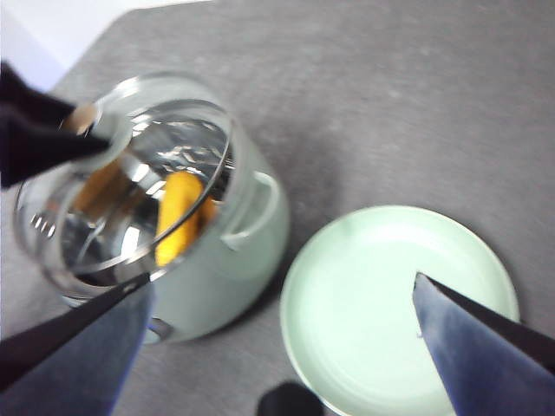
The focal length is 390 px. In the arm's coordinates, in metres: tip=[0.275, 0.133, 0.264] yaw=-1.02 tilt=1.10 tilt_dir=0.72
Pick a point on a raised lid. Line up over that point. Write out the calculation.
Raised lid: at (53, 225)
Going straight down, the gripper lands: below the image
Offset right in the image ≈ -0.293 m
Offset up in the image ≈ 0.181 m
Image right, in the arm's axes = (cos(yaw), sin(yaw)) = (cos(-1.02), sin(-1.02)) = (0.523, -0.852)
Image up, in the arm's axes = (-sin(yaw), cos(yaw)) = (0.852, 0.523)
Move = offset right · image right + offset up · image up = -0.293 · (0.523, -0.852) + 0.181 · (0.852, 0.523) = (0.001, 0.344) m
Goal = tip + move = (0.275, 0.133) + (0.001, 0.344) = (0.276, 0.477) m
Distance to move = √(0.001² + 0.344²) = 0.344 m
Already lined up (within 0.02 m)? 0.344 ≥ 0.02, so no
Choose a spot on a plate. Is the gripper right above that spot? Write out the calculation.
Plate: at (390, 294)
Going straight down, the gripper lands: below the image
Offset right in the image ≈ 0.029 m
Offset up in the image ≈ 0.112 m
Image right, in the arm's axes = (cos(yaw), sin(yaw)) = (cos(-1.02), sin(-1.02)) = (0.523, -0.852)
Image up, in the arm's axes = (-sin(yaw), cos(yaw)) = (0.852, 0.523)
Move = offset right · image right + offset up · image up = 0.029 · (0.523, -0.852) + 0.112 · (0.852, 0.523) = (0.111, 0.034) m
Goal = tip + move = (0.275, 0.133) + (0.111, 0.034) = (0.386, 0.167) m
Distance to move = √(0.111² + 0.034²) = 0.116 m
Lined up (within 0.02 m)? 0.116 ≥ 0.02, so no
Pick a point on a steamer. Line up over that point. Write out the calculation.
Steamer: at (234, 261)
Going straight down, the gripper lands: below the image
Offset right in the image ≈ -0.100 m
Offset up in the image ≈ 0.124 m
Image right, in the arm's axes = (cos(yaw), sin(yaw)) = (cos(-1.02), sin(-1.02)) = (0.523, -0.852)
Image up, in the arm's axes = (-sin(yaw), cos(yaw)) = (0.852, 0.523)
Move = offset right · image right + offset up · image up = -0.100 · (0.523, -0.852) + 0.124 · (0.852, 0.523) = (0.053, 0.150) m
Goal = tip + move = (0.275, 0.133) + (0.053, 0.150) = (0.328, 0.283) m
Distance to move = √(0.053² + 0.150²) = 0.159 m
Already lined up (within 0.02 m)? 0.159 ≥ 0.02, so no
